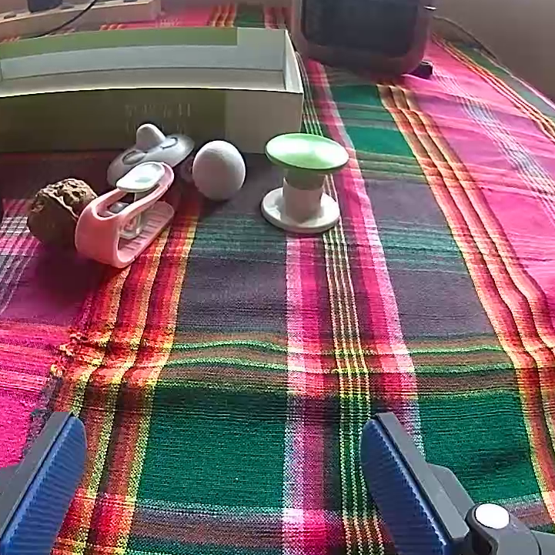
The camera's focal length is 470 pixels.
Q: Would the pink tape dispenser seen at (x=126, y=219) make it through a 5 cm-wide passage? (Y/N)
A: Y
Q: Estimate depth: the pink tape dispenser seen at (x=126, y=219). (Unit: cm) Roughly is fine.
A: 16
